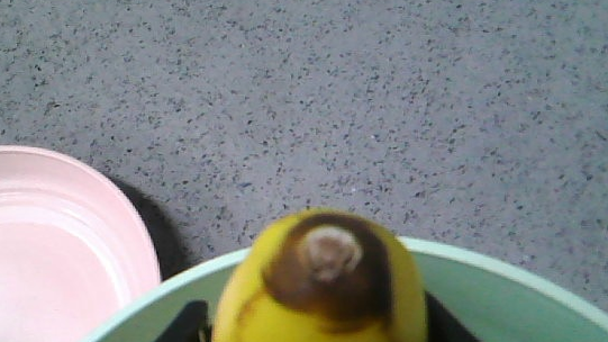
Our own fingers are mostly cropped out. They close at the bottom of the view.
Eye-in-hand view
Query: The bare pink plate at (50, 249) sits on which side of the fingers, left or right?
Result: Left
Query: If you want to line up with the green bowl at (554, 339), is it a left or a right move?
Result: Right
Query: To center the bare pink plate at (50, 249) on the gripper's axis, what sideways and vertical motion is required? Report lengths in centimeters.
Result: 12.5 centimeters to the left, 5.2 centimeters down
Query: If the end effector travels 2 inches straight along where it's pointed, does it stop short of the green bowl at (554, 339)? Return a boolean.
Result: False
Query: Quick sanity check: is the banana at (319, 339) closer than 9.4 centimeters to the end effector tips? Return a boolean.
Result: True
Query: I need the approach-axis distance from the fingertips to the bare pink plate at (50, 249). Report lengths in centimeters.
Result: 14.4 centimeters
